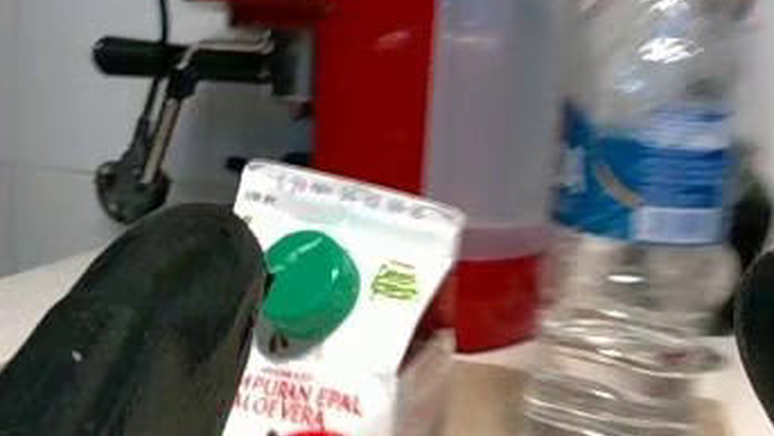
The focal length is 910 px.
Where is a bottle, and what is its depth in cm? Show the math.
Position in the image: (646, 267)
Endpoints: (558, 191), (728, 215)
Span in the image = √((728 − 558)² + (215 − 191)²) = 172 px
Real span ≈ 5.7 cm
Depth = focal length × real span / span in the image = 910 × 5.7 / 172 = 30.2 cm
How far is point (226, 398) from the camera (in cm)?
9.4
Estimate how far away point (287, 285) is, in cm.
23.7
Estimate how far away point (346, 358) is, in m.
0.233
